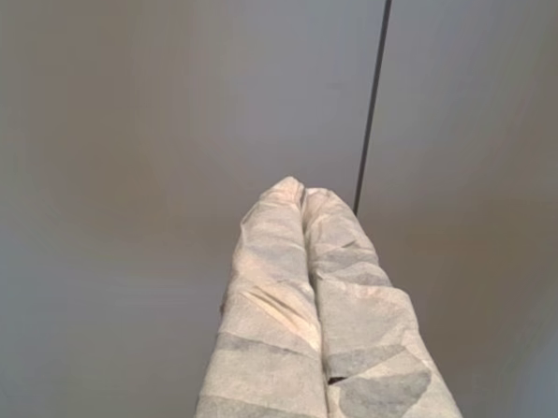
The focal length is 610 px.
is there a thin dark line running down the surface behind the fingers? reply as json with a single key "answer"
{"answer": "yes"}
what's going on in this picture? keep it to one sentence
two gripper fingers wrapped in pale tape are held together in front of a plain greyish surface.
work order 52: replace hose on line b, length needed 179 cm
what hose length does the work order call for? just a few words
179 cm
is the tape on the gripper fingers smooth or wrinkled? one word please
wrinkled
Is the point at (115, 129) or the surface at (208, 299) the nearer one?
The point at (115, 129)
camera to the surface at (524, 232) distance pls
52.6 cm
how far is the surface at (517, 12) from the surface at (88, 155) in real life
33.9 cm
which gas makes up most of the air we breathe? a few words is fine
nitrogen
Estimate how far the point at (115, 129) lies from the surface at (271, 151) in the physical scene.
12.6 cm
